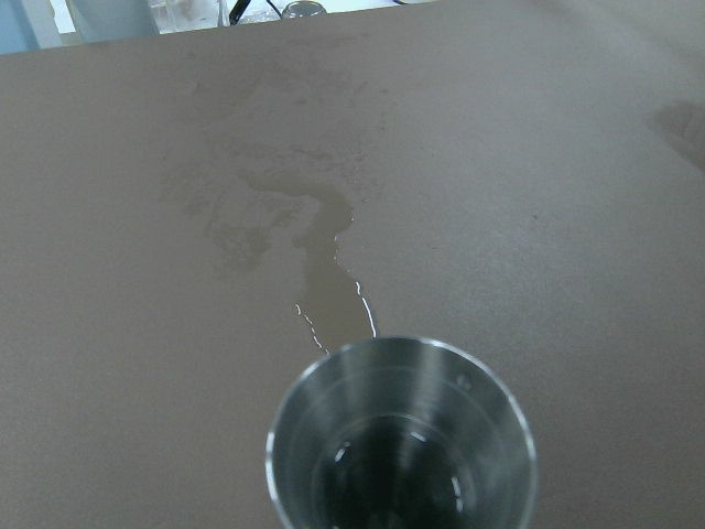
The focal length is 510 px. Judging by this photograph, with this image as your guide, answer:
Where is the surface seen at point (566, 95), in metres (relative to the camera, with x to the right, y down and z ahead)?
(0.168, -0.135, 0.402)

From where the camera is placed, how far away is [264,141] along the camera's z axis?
35.2cm

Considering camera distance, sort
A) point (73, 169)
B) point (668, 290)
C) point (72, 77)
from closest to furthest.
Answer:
1. point (668, 290)
2. point (73, 169)
3. point (72, 77)

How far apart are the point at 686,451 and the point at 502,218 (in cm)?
14.9

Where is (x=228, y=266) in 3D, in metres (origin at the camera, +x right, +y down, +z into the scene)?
(-0.067, -0.001, 0.275)

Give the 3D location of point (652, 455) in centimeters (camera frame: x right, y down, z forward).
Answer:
(12.3, 7.7, 20.9)

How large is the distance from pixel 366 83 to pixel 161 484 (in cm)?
32.4

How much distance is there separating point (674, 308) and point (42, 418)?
30.1 centimetres

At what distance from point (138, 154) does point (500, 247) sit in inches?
9.45

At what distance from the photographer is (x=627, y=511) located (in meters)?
0.194

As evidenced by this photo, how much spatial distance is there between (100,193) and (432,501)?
28.0 cm

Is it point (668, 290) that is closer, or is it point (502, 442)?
point (502, 442)

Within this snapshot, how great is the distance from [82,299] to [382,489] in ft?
0.655

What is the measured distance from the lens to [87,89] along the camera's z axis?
0.394 m

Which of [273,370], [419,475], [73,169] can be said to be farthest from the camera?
[73,169]

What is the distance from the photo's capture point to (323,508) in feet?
0.358

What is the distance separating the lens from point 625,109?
0.389 meters

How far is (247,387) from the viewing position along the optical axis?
226 mm

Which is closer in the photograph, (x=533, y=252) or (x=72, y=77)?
(x=533, y=252)

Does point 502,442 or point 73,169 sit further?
point 73,169

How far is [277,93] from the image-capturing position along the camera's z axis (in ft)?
1.298

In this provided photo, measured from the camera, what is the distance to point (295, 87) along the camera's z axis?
0.403m

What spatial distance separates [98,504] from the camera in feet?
0.630
